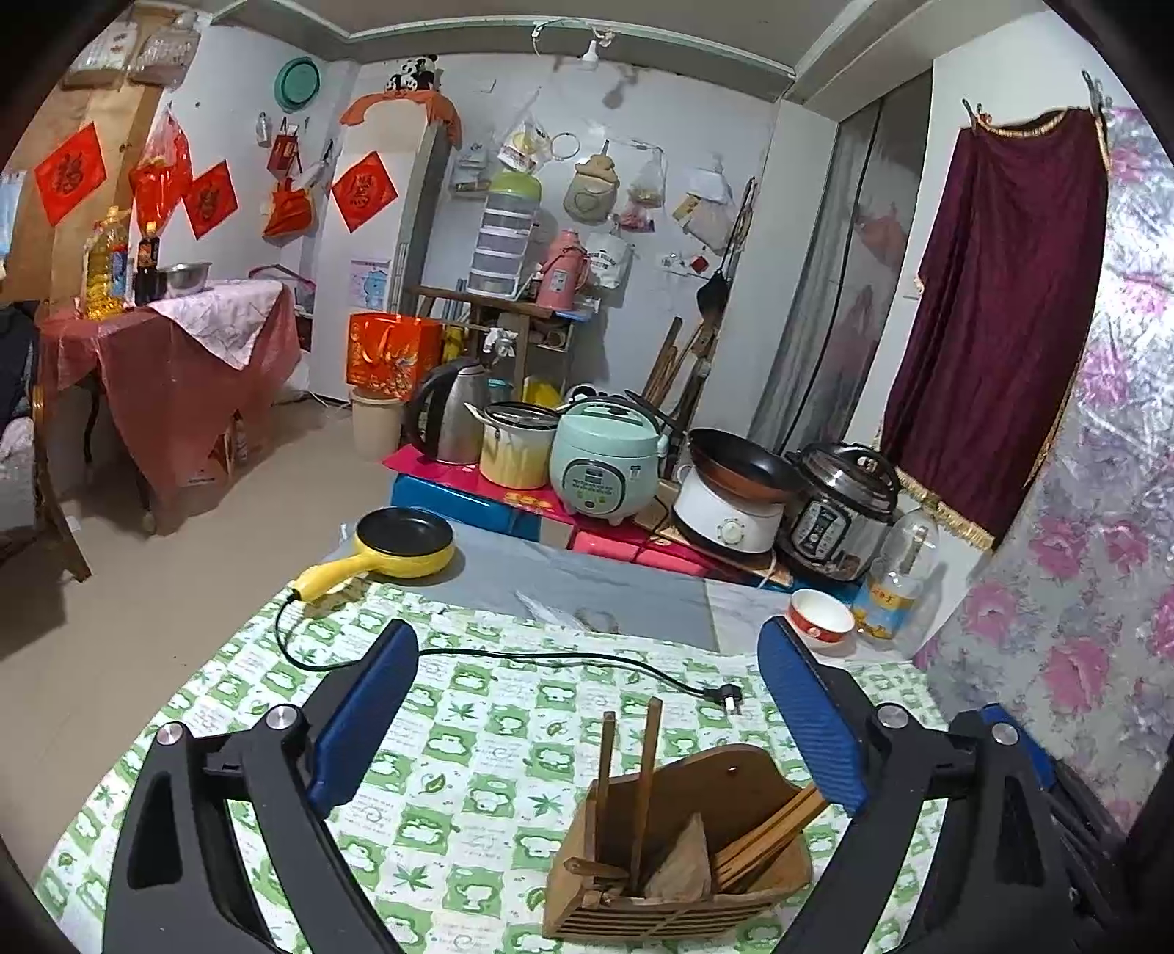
the rice cooker at 606,463 real width:
205 mm
depth order the worktop at 470,742 vs the plastic bottle at 899,580 - farther:
the plastic bottle
the rice cooker at 606,463 depth (from camera):
797 mm
